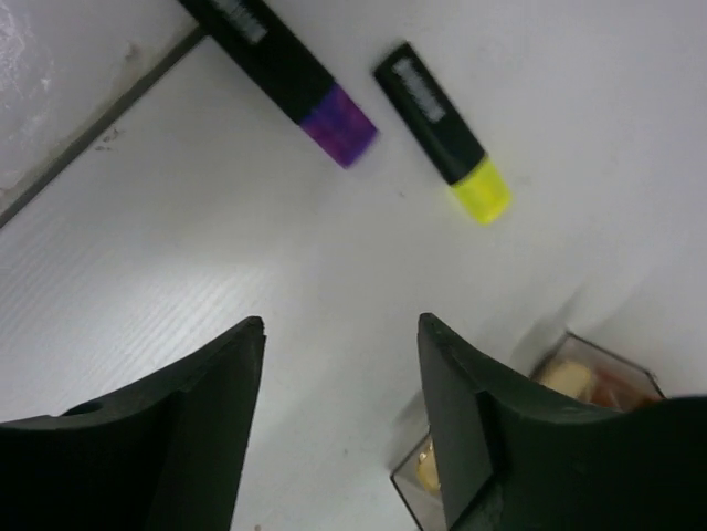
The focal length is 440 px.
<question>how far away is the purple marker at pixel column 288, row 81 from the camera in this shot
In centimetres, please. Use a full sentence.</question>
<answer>Measured from the camera, the purple marker at pixel column 288, row 81 is 18.5 cm away.</answer>
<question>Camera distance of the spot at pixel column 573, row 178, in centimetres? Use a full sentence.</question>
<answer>Looking through the camera, the spot at pixel column 573, row 178 is about 28.2 cm away.</answer>
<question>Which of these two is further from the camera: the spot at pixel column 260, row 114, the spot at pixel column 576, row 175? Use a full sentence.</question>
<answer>Looking at the spot at pixel column 260, row 114 and the spot at pixel column 576, row 175, the one further back is the spot at pixel column 576, row 175.</answer>
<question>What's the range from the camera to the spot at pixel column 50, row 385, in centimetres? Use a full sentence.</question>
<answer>The depth of the spot at pixel column 50, row 385 is 19.9 cm.</answer>
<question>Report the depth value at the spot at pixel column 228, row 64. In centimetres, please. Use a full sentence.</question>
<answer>The spot at pixel column 228, row 64 is at a depth of 19.0 cm.</answer>
